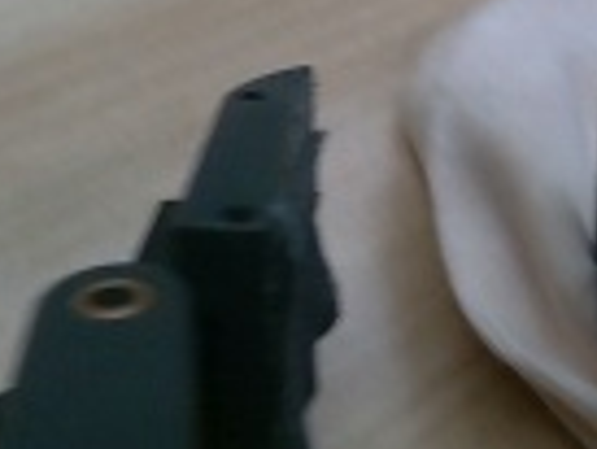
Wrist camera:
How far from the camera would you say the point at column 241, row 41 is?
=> 5.7 inches
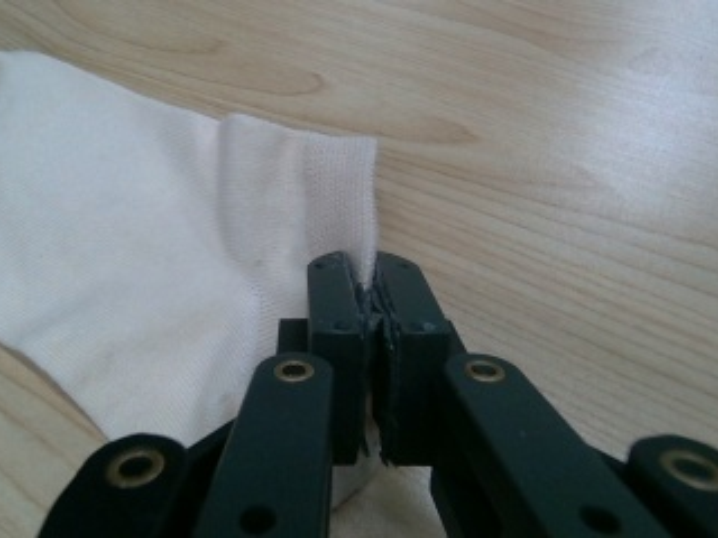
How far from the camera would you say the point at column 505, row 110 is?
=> 5.9 inches
